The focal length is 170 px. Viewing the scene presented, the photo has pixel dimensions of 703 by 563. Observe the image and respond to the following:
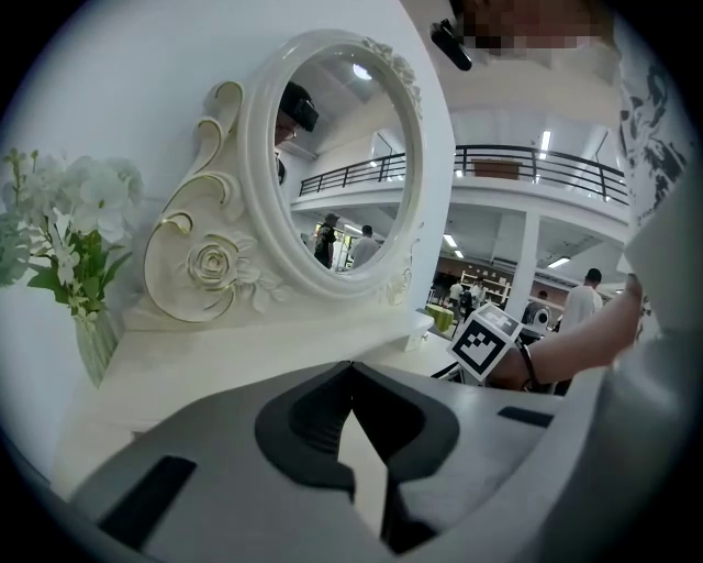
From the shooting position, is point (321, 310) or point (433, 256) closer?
point (321, 310)

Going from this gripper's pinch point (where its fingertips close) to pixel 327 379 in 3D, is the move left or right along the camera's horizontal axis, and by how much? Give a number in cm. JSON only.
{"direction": "left", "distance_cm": 2.0}

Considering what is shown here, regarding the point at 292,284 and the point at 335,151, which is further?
the point at 335,151

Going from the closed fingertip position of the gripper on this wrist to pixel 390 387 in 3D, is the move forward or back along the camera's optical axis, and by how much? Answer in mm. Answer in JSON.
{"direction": "back", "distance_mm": 38}

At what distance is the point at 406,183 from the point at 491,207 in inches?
112.20

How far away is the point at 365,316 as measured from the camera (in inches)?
17.01

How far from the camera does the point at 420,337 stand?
0.490 meters

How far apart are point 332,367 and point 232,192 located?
215mm

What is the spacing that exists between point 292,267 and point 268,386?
195mm

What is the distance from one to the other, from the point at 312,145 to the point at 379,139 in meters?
1.887

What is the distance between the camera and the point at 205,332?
178mm

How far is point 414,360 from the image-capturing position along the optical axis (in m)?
0.433

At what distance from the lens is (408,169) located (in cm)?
48.3

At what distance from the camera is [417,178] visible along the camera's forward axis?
1.548ft

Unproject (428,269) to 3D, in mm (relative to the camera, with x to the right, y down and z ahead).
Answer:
(458, -76, 921)

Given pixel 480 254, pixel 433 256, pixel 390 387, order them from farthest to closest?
pixel 480 254 > pixel 433 256 > pixel 390 387

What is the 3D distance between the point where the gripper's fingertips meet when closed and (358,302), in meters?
0.300

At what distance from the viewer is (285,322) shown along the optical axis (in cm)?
27.5

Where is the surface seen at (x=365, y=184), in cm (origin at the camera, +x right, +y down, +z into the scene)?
(34.2, -236.9, 363.5)

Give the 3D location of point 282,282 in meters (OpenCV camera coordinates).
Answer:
(-0.108, -0.001, 0.253)

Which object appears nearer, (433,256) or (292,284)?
(292,284)

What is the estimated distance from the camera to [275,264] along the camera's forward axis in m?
0.233

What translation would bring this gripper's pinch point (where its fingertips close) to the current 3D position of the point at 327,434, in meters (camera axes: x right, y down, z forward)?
(-0.021, 0.034, -0.035)

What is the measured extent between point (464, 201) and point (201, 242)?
3345mm

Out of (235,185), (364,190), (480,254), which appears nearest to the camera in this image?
(235,185)

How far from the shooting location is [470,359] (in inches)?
6.87

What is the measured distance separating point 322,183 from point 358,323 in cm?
506.5
